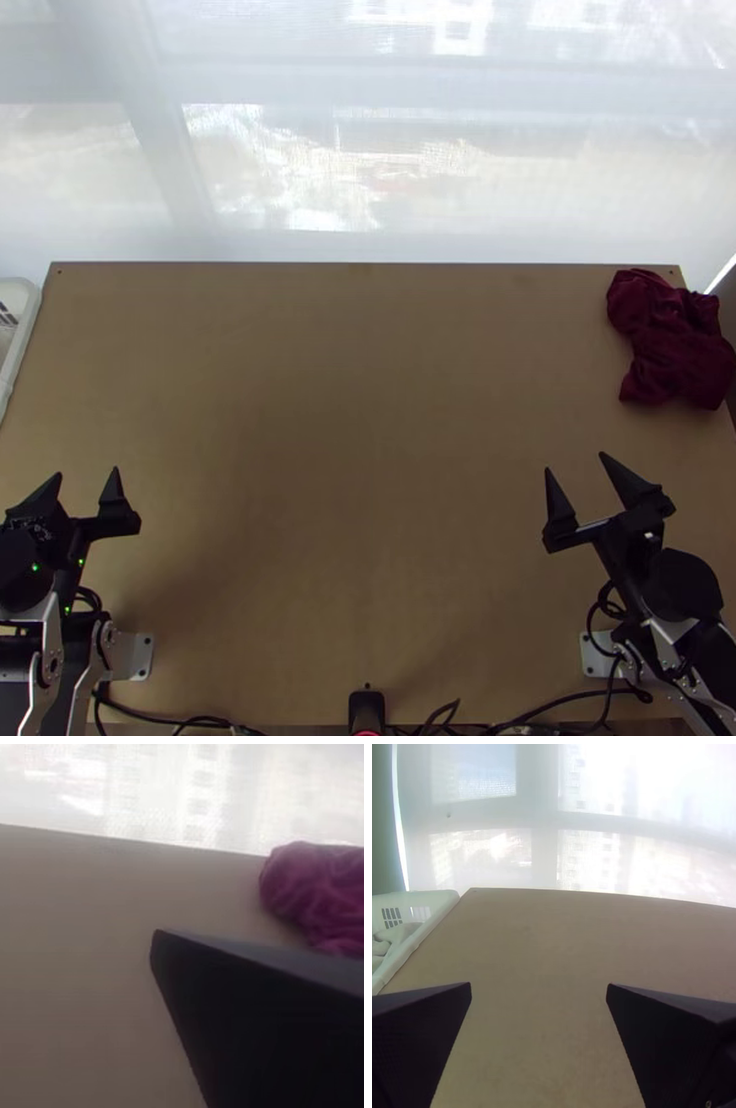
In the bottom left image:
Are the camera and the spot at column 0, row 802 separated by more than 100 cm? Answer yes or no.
No
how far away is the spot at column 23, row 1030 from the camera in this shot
The camera is 27.7 cm from the spot at column 23, row 1030.
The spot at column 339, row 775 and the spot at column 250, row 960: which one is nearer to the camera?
the spot at column 250, row 960
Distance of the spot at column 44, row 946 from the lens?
It's about 35.6 cm away.
